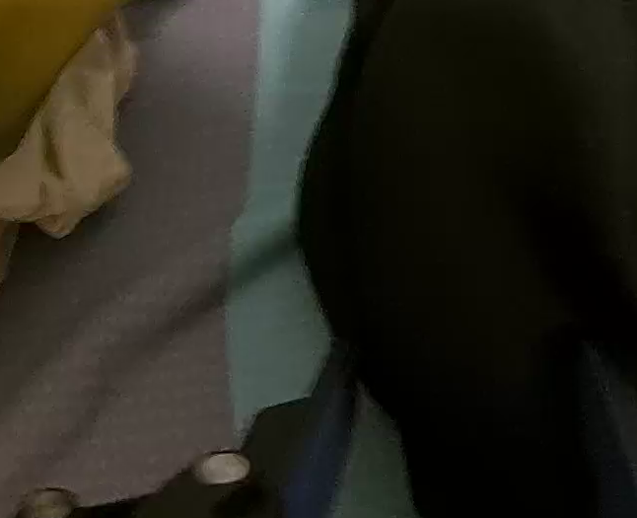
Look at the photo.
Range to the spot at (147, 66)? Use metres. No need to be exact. about 0.17 m
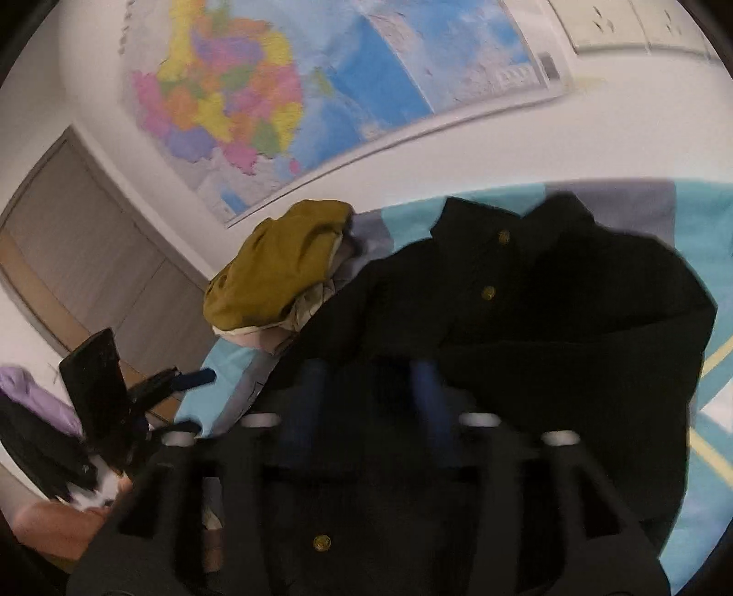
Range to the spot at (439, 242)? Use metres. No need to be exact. about 0.26 m
